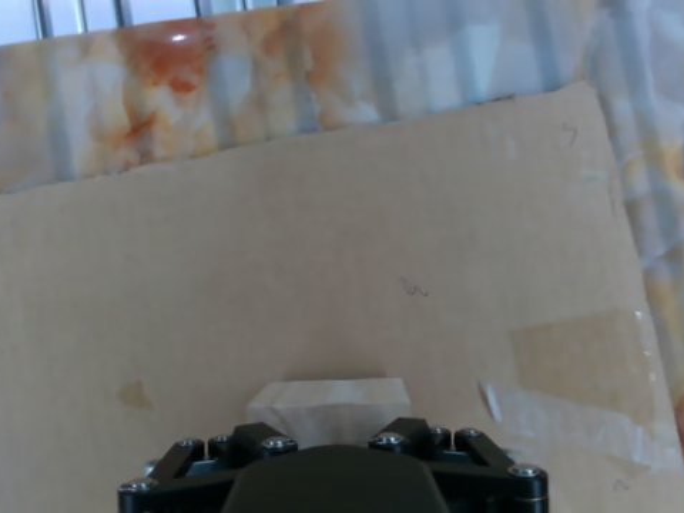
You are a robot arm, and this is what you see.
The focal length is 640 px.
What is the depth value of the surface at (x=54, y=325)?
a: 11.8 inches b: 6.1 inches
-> a: 11.8 inches
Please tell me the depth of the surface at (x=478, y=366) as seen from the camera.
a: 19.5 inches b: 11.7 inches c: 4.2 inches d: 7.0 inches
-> b: 11.7 inches
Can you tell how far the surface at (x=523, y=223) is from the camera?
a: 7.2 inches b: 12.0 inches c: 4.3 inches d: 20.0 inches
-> b: 12.0 inches
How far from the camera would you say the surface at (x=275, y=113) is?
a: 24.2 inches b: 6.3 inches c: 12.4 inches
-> c: 12.4 inches
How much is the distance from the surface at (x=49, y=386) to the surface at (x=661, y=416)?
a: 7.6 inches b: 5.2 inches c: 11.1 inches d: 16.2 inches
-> c: 11.1 inches
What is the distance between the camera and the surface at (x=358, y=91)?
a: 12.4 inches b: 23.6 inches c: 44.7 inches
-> a: 12.4 inches
